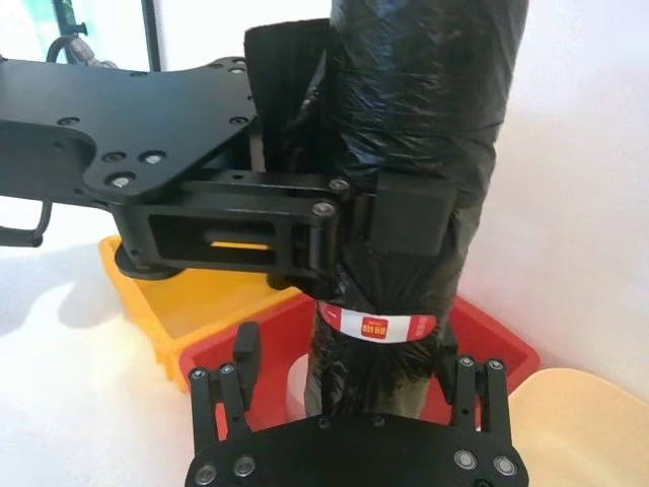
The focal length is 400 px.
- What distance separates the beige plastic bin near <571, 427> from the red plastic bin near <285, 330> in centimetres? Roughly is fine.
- 25cm.
